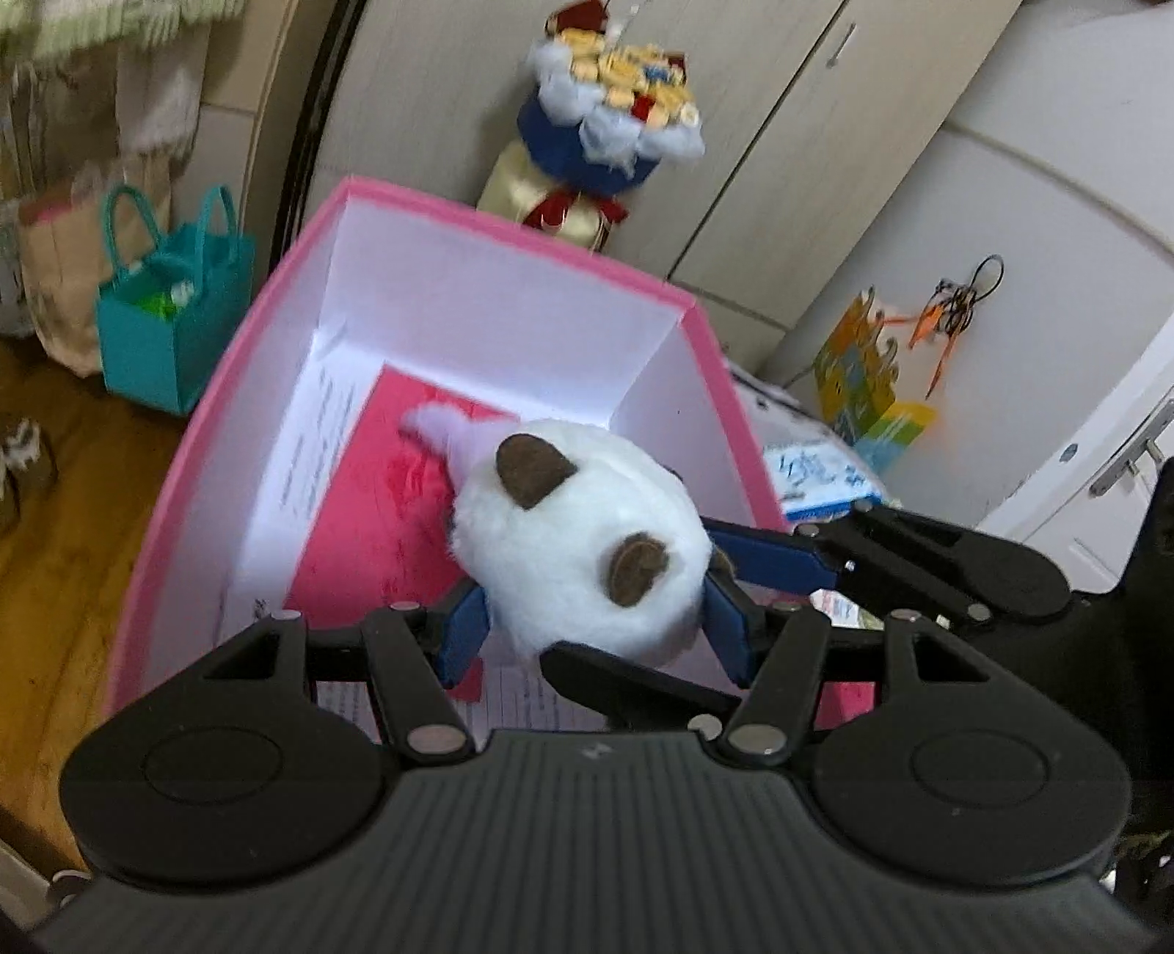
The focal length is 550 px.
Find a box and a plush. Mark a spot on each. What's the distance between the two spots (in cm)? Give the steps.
Box: at (495, 312), depth ~ 29.6 cm
Plush: at (585, 541), depth ~ 12.6 cm
Difference across the image ~ 11.1 cm
Depth difference = 29.6 - 12.6 = 17.0 cm
Straight-line distance = sqrt(difference across the image**2 + depth difference**2) = sqrt(11.1**2 + 17.0**2) = 20.3 cm
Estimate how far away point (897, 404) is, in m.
0.741
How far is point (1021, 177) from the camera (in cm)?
66.8
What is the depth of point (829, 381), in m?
0.945
